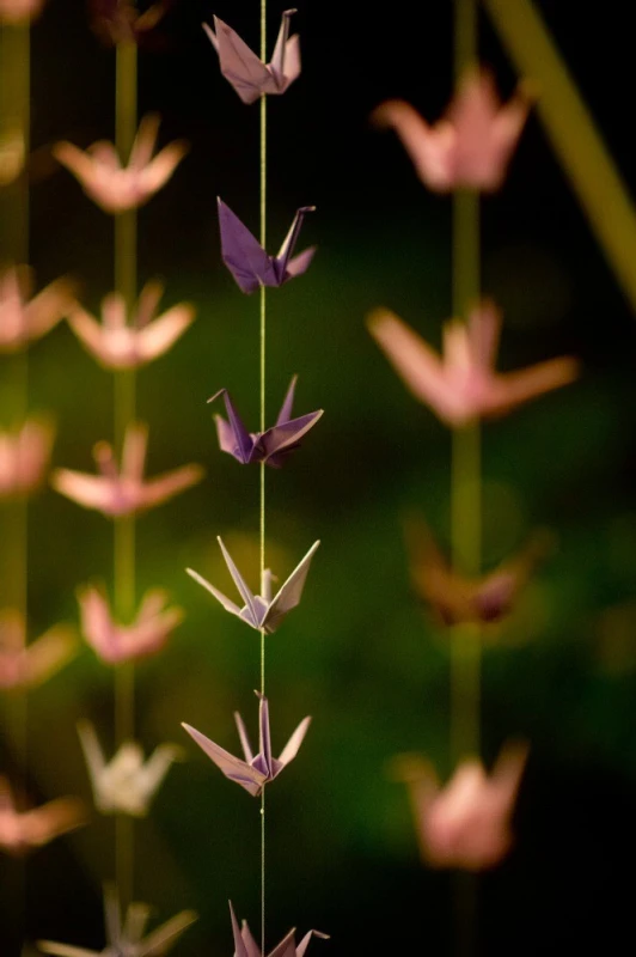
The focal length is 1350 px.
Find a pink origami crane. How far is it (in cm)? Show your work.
Location: (465, 366)
Endpoints: (370, 330), (570, 381)
Size in the image = √((570 − 370)² + (381 − 330)²) = 206 px
True size ≈ 6.5 cm
Distance = focal length × true size ÷ size in the image = 1350 × 6.5 ÷ 206 = 42.6 cm
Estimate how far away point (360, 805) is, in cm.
45.3
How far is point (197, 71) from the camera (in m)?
0.46
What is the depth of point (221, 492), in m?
0.46
